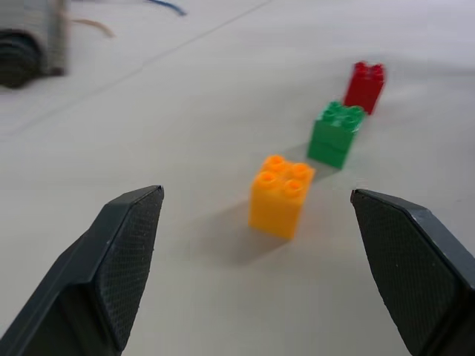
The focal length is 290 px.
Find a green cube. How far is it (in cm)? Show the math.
Location: (337, 126)
Endpoints: (321, 161), (344, 106)
Size in pixels = √((344 − 321)² + (161 − 106)²) = 60 px
Physical size ≈ 4.6 cm
Distance = focal length × physical size ÷ size in pixels = 290 × 4.6 ÷ 60 = 22.2 cm
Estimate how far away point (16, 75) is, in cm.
32.0
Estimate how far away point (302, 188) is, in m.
0.163
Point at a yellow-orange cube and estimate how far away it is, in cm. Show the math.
Location: (280, 185)
Endpoints: (265, 232), (289, 161)
Size in pixels = √((289 − 265)² + (232 − 161)²) = 75 px
Physical size ≈ 4.7 cm
Distance = focal length × physical size ÷ size in pixels = 290 × 4.7 ÷ 75 = 18.2 cm
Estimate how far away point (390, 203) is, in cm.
8.1
